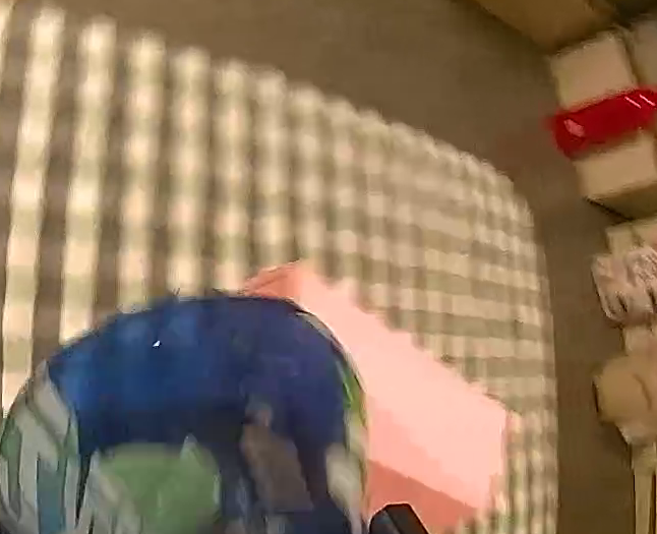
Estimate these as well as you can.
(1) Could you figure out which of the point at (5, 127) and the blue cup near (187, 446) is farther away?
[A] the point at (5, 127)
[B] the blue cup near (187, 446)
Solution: [A] the point at (5, 127)
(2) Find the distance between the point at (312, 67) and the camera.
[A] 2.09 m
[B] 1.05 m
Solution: [B] 1.05 m
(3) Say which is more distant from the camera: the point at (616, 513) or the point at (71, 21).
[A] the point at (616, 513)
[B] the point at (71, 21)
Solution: [A] the point at (616, 513)
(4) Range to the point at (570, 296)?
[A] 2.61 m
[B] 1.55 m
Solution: [B] 1.55 m
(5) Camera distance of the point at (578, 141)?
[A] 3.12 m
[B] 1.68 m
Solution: [B] 1.68 m
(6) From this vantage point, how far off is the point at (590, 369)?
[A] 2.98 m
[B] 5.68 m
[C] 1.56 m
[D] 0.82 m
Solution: [C] 1.56 m
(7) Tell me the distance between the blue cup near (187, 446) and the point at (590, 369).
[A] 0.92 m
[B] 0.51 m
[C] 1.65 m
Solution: [C] 1.65 m
